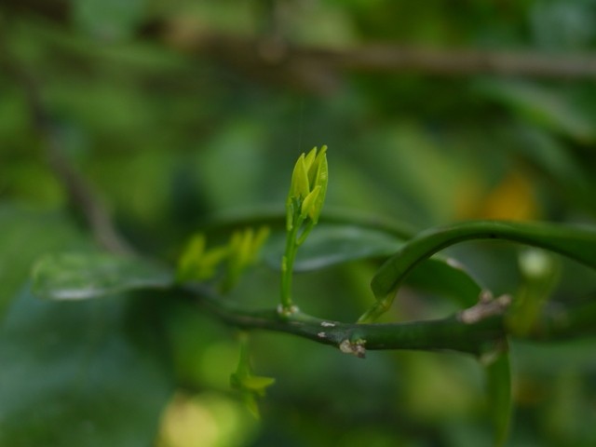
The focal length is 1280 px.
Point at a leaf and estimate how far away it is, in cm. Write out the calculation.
Pixel: (377, 247)
Edges: (273, 241), (481, 288)
Size in the image = sqrt((481 - 273)^2 + (288 - 241)^2) = 213 px
True size: about 4.6 cm
Distance from the camera = focal length * true size / size in the image = 1280 * 4.6 / 213 = 27.6 cm
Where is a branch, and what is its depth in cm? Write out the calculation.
Pixel: (362, 332)
Edges: (181, 291), (499, 344)
Size in the image = sqrt((499 - 181)^2 + (344 - 291)^2) = 322 px
True size: about 5.7 cm
Distance from the camera = focal length * true size / size in the image = 1280 * 5.7 / 322 = 22.7 cm
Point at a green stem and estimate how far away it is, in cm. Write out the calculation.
Pixel: (289, 265)
Edges: (284, 314), (295, 212)
Size in the image = sqrt((295 - 284)^2 + (314 - 212)^2) = 103 px
True size: about 1.8 cm
Distance from the camera = focal length * true size / size in the image = 1280 * 1.8 / 103 = 22.4 cm
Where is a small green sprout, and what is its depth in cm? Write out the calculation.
Pixel: (302, 213)
Edges: (281, 314), (317, 148)
Size in the image = sqrt((317 - 281)^2 + (314 - 148)^2) = 170 px
True size: about 3.0 cm
Distance from the camera = focal length * true size / size in the image = 1280 * 3.0 / 170 = 22.6 cm
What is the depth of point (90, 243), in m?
0.344
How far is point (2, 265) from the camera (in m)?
0.322
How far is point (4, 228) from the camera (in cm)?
33.8
